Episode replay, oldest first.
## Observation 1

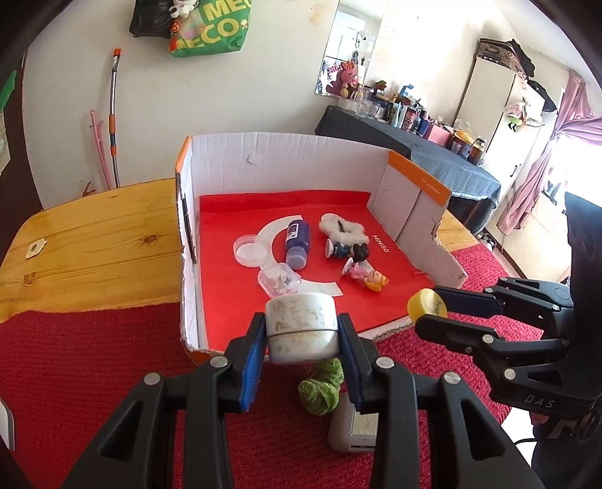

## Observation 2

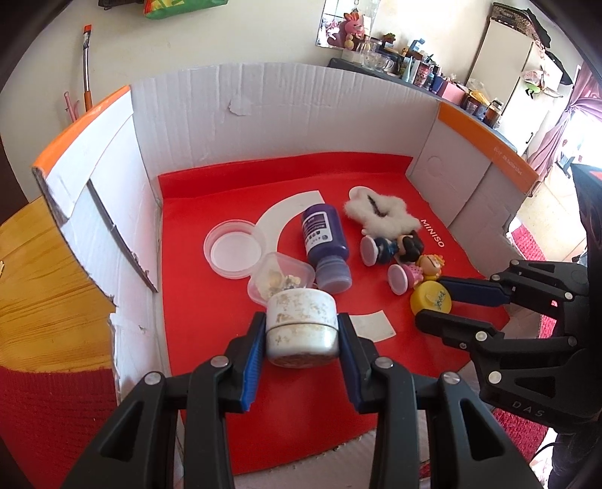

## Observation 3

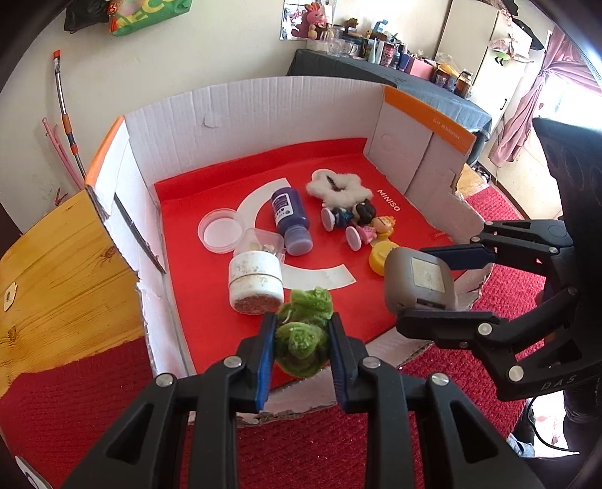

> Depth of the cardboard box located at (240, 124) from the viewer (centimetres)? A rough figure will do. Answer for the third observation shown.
Somewhere near 19cm.
